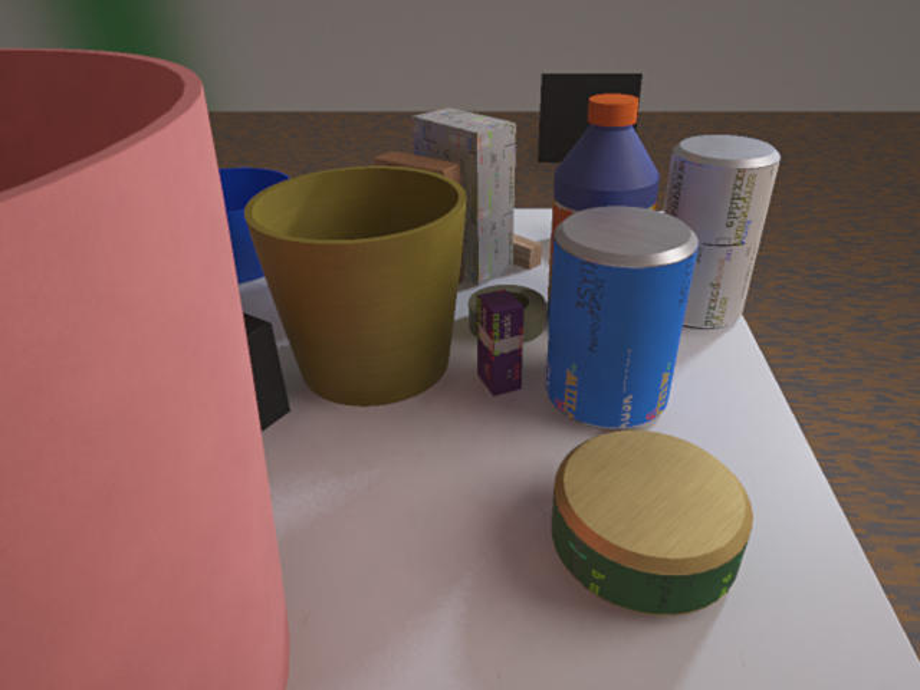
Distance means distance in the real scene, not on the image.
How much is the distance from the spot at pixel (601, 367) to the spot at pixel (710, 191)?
about 149 millimeters
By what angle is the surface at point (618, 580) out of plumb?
about 0 degrees
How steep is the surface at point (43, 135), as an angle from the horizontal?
about 87 degrees
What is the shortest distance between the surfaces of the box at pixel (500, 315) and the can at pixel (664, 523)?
about 86 millimeters
